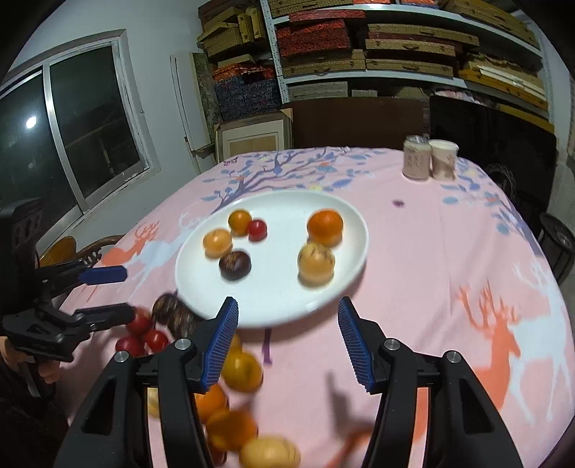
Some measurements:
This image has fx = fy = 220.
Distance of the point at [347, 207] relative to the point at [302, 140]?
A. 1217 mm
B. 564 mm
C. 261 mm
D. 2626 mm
A. 1217 mm

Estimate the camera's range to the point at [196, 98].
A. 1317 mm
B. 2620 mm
A. 1317 mm

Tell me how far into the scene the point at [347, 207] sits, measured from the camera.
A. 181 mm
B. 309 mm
B. 309 mm

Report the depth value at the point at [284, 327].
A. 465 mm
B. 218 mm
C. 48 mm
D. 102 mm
B. 218 mm

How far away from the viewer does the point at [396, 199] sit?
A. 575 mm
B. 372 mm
B. 372 mm

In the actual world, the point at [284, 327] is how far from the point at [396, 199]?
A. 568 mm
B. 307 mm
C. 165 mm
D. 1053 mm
B. 307 mm

